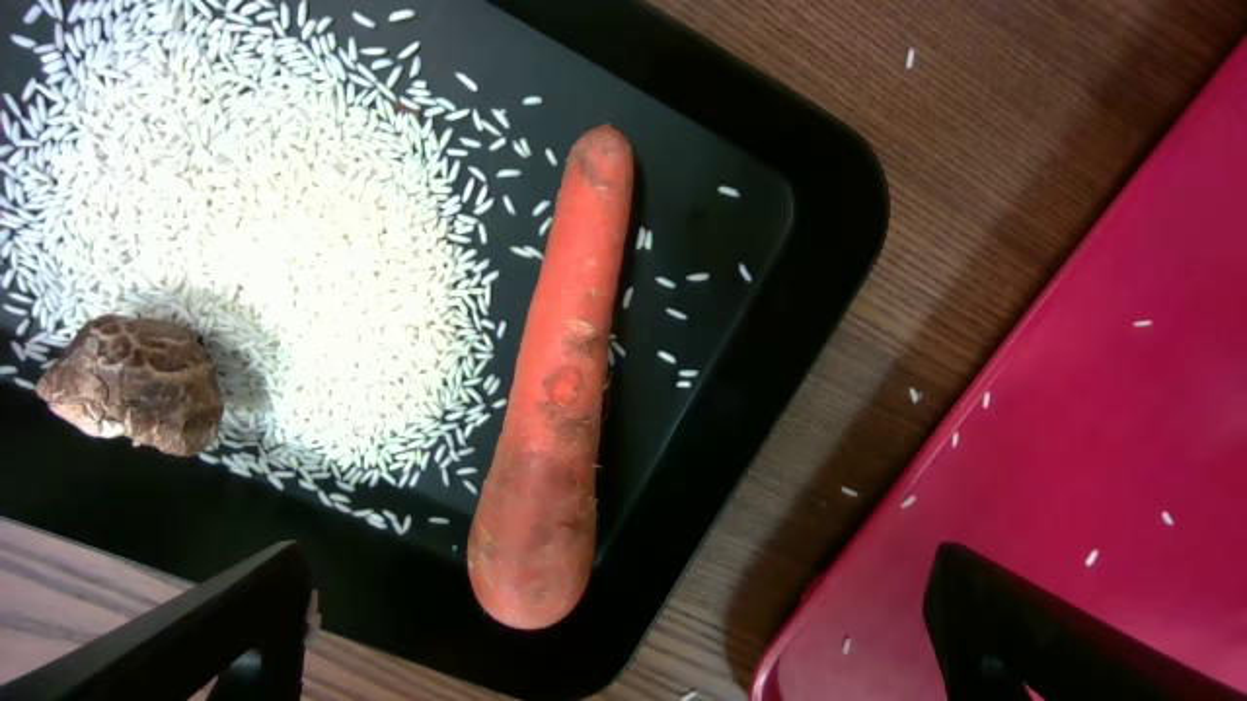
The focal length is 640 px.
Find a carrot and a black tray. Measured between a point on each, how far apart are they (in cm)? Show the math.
Carrot: pixel (566, 370), depth ≈ 18.1 cm
Black tray: pixel (782, 176), depth ≈ 19.3 cm
Difference in the image plane ≈ 8.8 cm
Depth difference = 19.3 − 18.1 = 1.2 cm
Distance = √(difference in the image plane² + depth difference²) = √(8.8² + 1.2²) = 8.9 cm
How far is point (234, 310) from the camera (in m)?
0.19
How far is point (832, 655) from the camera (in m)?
0.25
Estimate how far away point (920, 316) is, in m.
0.21
